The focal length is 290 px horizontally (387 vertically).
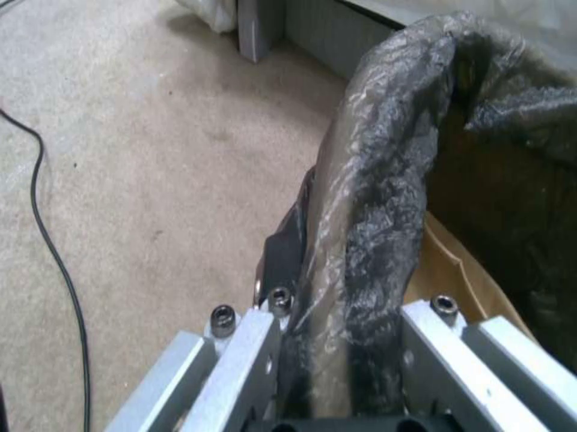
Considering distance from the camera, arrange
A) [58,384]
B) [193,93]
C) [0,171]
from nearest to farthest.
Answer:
[58,384] < [0,171] < [193,93]

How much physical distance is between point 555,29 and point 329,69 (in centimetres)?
42.8

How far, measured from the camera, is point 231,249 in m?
0.469

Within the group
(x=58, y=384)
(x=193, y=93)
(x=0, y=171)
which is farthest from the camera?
(x=193, y=93)

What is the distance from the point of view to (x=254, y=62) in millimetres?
710

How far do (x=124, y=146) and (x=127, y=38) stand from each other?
0.289 m

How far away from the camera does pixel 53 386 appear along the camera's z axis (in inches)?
14.13

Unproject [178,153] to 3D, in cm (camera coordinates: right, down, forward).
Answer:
(-20.8, -9.6, 55.2)

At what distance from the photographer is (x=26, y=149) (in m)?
0.517

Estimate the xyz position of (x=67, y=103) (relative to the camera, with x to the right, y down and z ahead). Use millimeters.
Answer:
(-444, -177, 579)

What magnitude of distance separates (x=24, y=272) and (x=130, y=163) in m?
0.198

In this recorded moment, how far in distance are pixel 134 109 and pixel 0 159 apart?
0.226 meters

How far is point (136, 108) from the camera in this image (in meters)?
0.595

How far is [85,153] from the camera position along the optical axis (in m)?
0.527

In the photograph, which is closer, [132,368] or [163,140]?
[132,368]

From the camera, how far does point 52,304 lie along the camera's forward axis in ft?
1.321

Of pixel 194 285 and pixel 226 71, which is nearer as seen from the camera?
pixel 194 285

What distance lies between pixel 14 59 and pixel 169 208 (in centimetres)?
48.0

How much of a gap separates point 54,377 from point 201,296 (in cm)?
18.9

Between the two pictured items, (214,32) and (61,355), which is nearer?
(61,355)

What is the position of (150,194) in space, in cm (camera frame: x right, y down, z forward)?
(-23.8, -3.4, 50.3)

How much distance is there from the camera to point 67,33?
0.685m

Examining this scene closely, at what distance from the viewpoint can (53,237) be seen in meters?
0.447
